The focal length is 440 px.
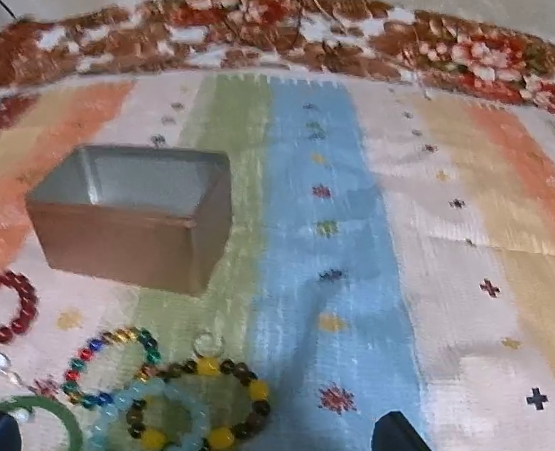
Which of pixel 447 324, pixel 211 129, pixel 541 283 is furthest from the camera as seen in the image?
pixel 211 129

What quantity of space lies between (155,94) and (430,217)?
454mm

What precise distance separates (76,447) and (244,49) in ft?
2.580

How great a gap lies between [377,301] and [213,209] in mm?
139

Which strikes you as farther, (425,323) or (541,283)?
(541,283)

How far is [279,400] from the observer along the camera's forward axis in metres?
0.245

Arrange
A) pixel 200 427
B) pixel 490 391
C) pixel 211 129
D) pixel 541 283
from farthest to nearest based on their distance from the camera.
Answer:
pixel 211 129, pixel 541 283, pixel 490 391, pixel 200 427

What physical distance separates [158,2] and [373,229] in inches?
37.56

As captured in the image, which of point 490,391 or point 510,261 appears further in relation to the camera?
point 510,261

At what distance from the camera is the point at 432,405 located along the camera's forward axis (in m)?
0.243

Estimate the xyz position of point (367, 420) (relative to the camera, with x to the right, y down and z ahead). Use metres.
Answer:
(0.055, 0.109, 0.230)

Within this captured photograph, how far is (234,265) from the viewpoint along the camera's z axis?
34.8 cm

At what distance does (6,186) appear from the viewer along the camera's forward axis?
0.441 meters

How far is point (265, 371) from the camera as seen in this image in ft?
0.874

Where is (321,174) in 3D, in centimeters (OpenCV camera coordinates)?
(4.7, -5.4, 45.7)

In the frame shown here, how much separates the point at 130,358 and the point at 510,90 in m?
0.876

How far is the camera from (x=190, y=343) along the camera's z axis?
11.08 inches

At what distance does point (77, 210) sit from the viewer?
0.290m

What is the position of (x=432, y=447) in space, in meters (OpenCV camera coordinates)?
(0.096, 0.123, 0.221)

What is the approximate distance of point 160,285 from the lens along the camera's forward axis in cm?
31.7

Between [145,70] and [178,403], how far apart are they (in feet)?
2.188

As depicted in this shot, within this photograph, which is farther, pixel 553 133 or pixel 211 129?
pixel 553 133

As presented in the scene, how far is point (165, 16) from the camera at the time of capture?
98.4 cm
